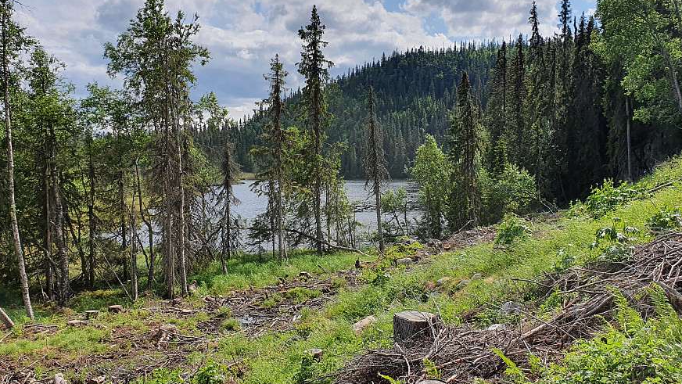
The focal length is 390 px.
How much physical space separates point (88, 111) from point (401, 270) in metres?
15.0

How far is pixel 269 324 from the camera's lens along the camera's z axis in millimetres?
10895

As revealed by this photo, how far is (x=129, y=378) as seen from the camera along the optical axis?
762 cm

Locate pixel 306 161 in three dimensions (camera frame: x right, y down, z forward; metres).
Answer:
(-2.16, -1.93, 24.41)

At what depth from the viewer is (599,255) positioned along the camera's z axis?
4605mm

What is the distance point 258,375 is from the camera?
587 cm

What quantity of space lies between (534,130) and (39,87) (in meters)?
36.1

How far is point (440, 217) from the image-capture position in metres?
37.4

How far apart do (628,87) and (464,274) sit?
69.2 ft

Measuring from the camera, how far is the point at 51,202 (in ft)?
57.6

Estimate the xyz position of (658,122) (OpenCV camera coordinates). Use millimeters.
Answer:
(19569, -4295, 22869)

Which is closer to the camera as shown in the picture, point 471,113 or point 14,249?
point 14,249

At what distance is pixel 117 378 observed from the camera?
25.0ft

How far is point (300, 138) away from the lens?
83.8 ft

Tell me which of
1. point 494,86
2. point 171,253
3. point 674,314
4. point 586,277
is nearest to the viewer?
point 674,314

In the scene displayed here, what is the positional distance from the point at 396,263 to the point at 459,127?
644 inches

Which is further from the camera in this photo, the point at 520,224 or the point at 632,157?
the point at 632,157

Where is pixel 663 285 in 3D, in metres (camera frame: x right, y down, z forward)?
(2.83, 0.82, 3.27)

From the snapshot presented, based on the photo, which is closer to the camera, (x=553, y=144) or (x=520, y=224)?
(x=520, y=224)

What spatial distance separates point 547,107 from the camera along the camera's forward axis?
36.4 metres

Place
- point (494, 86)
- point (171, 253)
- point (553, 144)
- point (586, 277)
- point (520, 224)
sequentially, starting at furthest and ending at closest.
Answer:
point (494, 86)
point (553, 144)
point (171, 253)
point (520, 224)
point (586, 277)

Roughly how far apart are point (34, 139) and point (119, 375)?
45.7 feet

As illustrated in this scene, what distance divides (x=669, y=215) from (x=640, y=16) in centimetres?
1894
